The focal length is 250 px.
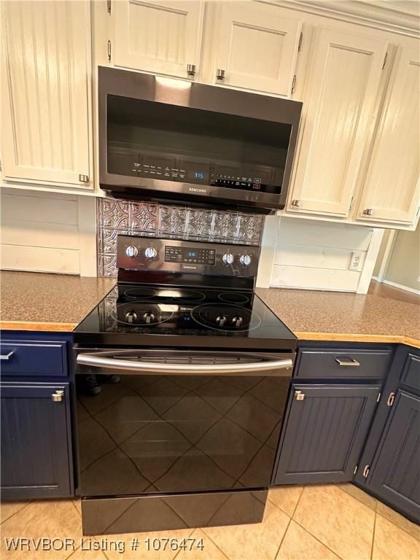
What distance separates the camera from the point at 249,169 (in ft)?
3.70

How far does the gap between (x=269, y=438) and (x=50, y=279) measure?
133 cm

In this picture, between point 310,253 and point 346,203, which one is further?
point 310,253

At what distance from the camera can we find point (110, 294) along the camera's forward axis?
49.3 inches

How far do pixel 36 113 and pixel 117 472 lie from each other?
152 cm

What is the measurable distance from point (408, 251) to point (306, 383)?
4690mm

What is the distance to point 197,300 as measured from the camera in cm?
131

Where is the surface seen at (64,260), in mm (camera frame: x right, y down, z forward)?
(-828, -110, 1438)

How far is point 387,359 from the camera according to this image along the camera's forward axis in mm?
1156

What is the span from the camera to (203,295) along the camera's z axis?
1.37 meters

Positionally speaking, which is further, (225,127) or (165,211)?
(165,211)

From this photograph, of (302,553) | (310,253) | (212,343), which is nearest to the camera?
(212,343)

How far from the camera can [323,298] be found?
5.01ft

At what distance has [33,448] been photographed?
3.43 feet

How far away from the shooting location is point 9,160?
3.54 ft

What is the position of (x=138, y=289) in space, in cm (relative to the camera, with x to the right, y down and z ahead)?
(-38, 5, 135)

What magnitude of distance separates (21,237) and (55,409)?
94cm

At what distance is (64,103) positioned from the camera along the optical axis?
1069 millimetres

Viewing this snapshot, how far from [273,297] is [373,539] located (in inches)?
48.0

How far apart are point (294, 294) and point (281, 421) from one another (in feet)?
2.44

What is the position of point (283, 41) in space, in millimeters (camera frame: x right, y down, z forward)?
(315, -1024, 1088)

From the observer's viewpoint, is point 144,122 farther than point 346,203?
No

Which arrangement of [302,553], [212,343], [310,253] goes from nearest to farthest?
[212,343], [302,553], [310,253]
